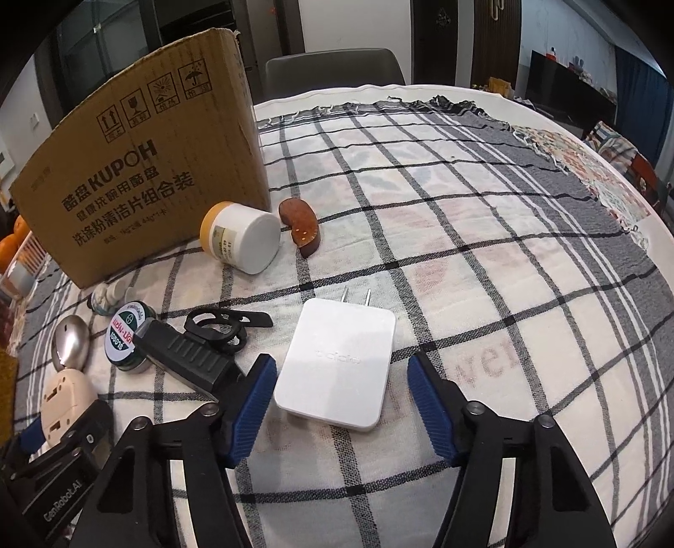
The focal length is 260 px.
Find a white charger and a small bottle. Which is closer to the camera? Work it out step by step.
White charger: pixel (333, 375), depth ≈ 10.1 cm
Small bottle: pixel (239, 235), depth ≈ 13.4 cm
Depths: 10.1 < 13.4
Answer: white charger
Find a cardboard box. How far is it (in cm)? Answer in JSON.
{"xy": [125, 206], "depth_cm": 13.5}
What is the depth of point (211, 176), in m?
0.149
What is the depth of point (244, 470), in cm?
9.6
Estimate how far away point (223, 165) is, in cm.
14.7
